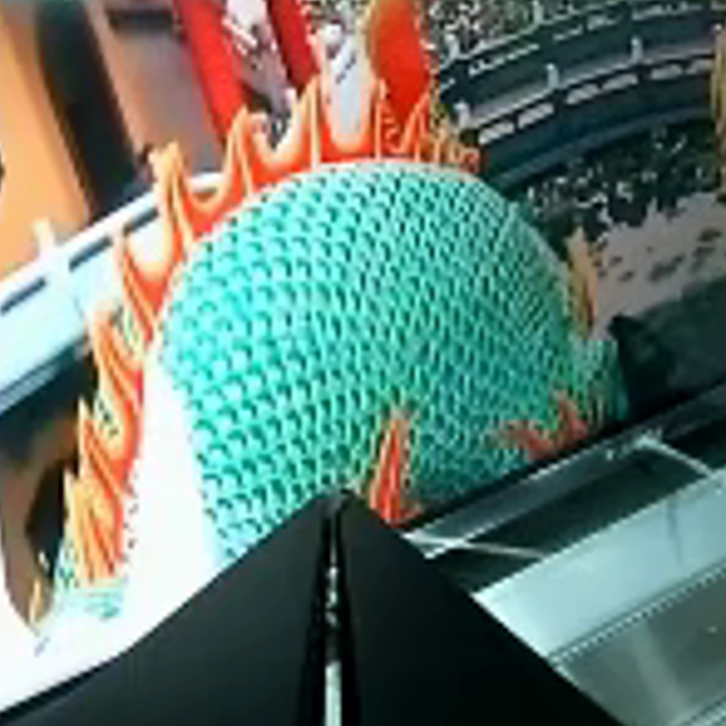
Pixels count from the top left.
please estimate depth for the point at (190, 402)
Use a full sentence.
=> The distance between the lens and the point at (190, 402) is 37 centimeters.
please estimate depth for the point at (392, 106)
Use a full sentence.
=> The distance between the lens and the point at (392, 106) is 39 centimeters.
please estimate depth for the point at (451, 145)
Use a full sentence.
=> The distance between the lens and the point at (451, 145) is 40 centimeters.
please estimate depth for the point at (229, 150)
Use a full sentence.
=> The distance between the lens and the point at (229, 150) is 36 centimeters.
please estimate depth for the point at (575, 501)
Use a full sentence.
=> The distance between the lens and the point at (575, 501) is 45 centimeters.
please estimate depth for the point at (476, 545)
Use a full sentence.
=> The distance between the lens and the point at (476, 545) is 43 centimeters.
